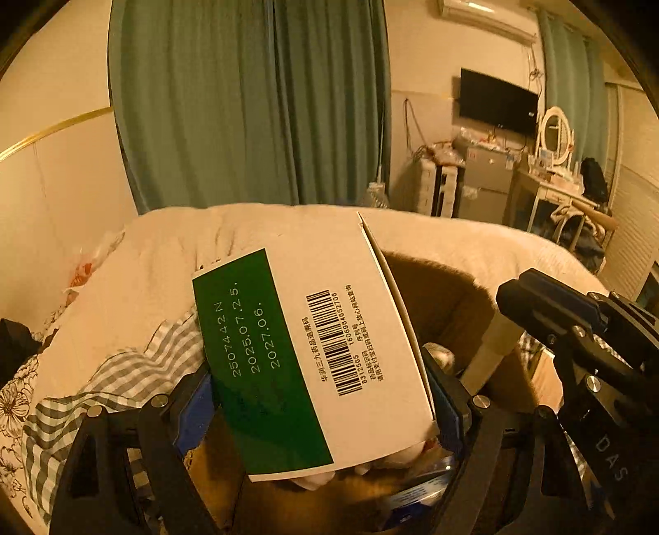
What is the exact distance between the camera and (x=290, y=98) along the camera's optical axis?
172.7cm

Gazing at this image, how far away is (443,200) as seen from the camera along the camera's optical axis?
1549 mm

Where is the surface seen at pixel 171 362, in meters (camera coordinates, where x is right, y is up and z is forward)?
(-0.178, -0.097, 0.258)

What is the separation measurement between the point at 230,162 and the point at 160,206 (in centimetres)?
59.9

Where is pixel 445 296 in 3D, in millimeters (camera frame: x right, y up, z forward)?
(142, -16, 260)

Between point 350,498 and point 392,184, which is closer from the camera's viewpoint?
point 350,498

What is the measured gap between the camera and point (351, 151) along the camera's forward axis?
1938 millimetres

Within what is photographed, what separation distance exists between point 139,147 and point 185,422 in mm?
1053

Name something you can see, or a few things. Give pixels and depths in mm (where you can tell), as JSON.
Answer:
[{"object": "checked cloth", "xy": [103, 395]}, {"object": "bed", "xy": [474, 247], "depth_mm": 422}, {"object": "brown cardboard box", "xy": [445, 305], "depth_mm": 266}]

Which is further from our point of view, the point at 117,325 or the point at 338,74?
the point at 338,74

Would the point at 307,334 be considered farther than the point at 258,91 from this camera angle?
No

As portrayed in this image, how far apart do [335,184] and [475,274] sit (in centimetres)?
201.0

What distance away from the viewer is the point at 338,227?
0.283 ft

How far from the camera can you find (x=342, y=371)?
2.94 inches

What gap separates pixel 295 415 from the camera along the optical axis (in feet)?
0.240

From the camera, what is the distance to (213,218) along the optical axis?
0.599m

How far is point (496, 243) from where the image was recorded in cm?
43.7

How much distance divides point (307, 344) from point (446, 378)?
0.163 feet
